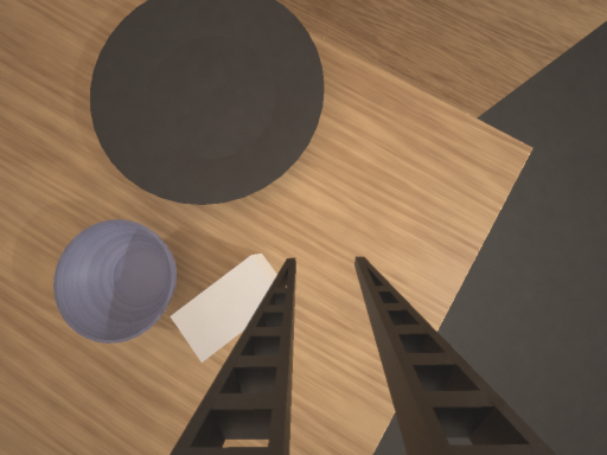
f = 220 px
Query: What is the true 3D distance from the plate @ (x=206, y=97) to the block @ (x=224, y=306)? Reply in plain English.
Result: The distance of the plate @ (x=206, y=97) from the block @ (x=224, y=306) is about 9.3 inches.
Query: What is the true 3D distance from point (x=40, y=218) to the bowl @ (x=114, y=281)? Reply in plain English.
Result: The distance of point (x=40, y=218) from the bowl @ (x=114, y=281) is about 4.7 inches.
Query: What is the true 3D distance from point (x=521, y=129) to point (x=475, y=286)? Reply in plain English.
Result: The distance of point (x=521, y=129) from point (x=475, y=286) is about 31.3 inches.
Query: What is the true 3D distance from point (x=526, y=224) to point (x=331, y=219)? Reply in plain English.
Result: The distance of point (x=526, y=224) from point (x=331, y=219) is about 50.4 inches.
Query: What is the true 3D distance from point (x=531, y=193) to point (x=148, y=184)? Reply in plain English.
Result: The distance of point (x=531, y=193) from point (x=148, y=184) is about 58.6 inches.
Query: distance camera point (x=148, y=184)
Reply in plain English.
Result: Point (x=148, y=184) is at a depth of 9.3 inches.
